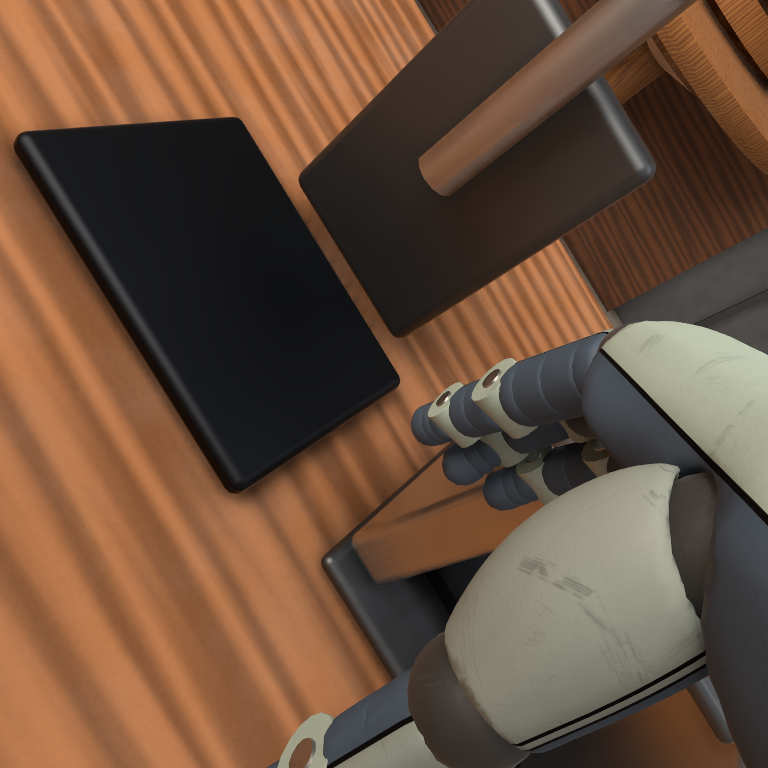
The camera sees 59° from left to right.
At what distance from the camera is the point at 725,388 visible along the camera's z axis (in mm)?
84

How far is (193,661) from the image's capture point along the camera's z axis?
229mm

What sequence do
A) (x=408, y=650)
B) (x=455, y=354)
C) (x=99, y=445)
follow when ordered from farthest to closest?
(x=455, y=354) > (x=408, y=650) > (x=99, y=445)

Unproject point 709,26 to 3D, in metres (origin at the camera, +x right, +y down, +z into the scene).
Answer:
(0.808, -0.887, 1.688)

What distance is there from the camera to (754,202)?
2.265 meters

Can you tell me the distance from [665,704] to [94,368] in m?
0.261

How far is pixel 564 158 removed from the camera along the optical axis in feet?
0.887

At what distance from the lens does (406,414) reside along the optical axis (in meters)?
0.354

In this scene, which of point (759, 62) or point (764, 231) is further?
point (764, 231)

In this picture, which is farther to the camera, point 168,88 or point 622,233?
point 622,233

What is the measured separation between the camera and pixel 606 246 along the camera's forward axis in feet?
8.460

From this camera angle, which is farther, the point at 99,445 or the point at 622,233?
the point at 622,233

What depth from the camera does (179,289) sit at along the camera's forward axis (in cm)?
27.2

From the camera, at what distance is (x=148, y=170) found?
0.286 meters

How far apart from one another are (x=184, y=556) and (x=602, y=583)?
0.196 meters

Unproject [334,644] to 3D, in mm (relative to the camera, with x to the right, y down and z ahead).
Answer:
(-20, 103, 269)

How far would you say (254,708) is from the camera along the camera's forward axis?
9.33 inches

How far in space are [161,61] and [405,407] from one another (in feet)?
0.693

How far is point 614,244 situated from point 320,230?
7.912 feet

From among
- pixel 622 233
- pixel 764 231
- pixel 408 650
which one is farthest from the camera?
pixel 622 233

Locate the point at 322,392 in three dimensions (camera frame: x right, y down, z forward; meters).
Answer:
(-0.027, 0.004, 0.303)

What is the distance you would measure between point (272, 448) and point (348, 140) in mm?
152

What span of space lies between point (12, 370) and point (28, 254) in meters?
0.048
